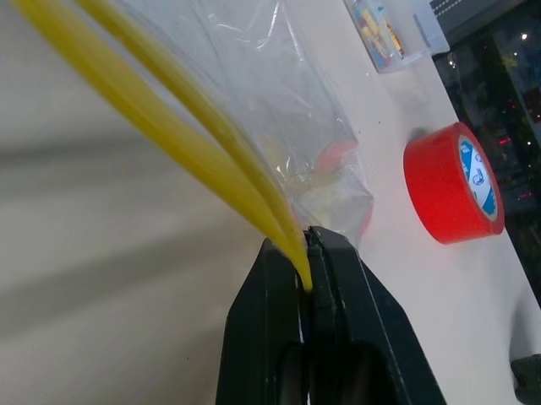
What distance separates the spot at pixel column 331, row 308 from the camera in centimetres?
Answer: ~6.3 cm.
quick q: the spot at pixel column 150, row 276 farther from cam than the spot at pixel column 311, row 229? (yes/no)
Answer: Yes.
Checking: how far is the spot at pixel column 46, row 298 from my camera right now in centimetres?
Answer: ~9.5 cm.
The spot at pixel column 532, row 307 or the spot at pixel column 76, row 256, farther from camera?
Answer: The spot at pixel column 532, row 307.
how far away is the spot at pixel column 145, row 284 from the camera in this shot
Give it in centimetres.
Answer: ~11.3 cm.
